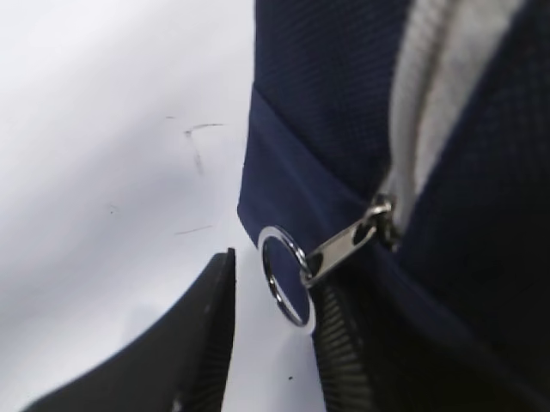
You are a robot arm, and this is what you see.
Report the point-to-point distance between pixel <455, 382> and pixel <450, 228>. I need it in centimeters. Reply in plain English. Measured in 3D, the distance from pixel <455, 382> to pixel <450, 228> is 2.2 cm.
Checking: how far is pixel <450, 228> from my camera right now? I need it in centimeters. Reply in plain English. Relative to the camera, pixel <450, 228> sits at a depth of 6.6 cm.
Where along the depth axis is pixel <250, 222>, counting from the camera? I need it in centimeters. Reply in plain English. From the viewpoint of this photo, pixel <250, 222> is 14.9 cm away.
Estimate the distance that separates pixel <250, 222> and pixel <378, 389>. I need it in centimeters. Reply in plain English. The actual distance between pixel <250, 222> and pixel <378, 389> is close to 9.3 cm.
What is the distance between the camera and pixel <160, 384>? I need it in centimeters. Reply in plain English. In this image, the depth of pixel <160, 384> is roughly 6.2 cm.
